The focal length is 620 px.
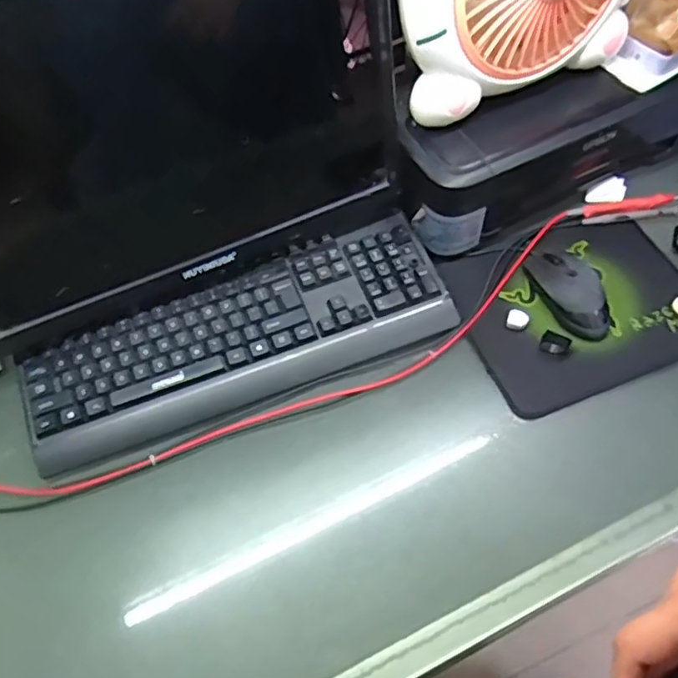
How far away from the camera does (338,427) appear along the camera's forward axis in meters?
0.599

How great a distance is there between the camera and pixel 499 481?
0.575 m

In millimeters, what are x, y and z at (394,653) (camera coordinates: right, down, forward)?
(44, 254, 497)

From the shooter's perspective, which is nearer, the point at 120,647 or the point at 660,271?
the point at 120,647

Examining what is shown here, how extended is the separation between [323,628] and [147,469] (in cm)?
21.5

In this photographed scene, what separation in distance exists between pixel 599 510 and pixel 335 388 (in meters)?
0.270

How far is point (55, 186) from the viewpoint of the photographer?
1.345 meters

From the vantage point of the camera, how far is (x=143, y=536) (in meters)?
0.560

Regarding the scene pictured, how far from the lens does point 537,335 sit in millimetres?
644

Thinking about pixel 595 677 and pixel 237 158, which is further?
pixel 595 677

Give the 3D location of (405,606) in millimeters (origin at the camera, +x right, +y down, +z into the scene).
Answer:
(56, 224, 514)

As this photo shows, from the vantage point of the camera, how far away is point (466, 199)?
633mm

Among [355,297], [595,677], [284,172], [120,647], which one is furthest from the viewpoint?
[595,677]

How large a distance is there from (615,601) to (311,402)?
2.658ft

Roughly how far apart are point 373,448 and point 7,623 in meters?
0.355

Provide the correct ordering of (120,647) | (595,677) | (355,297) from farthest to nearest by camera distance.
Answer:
1. (595,677)
2. (355,297)
3. (120,647)

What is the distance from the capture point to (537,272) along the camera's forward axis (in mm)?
662

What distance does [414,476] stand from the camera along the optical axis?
578 millimetres

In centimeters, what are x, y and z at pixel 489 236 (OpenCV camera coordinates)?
(16.9, -11.5, 69.5)

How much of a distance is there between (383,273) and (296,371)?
14.0cm

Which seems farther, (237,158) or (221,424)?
(237,158)

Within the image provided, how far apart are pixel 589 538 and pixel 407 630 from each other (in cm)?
18.1

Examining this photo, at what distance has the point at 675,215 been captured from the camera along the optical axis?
711mm
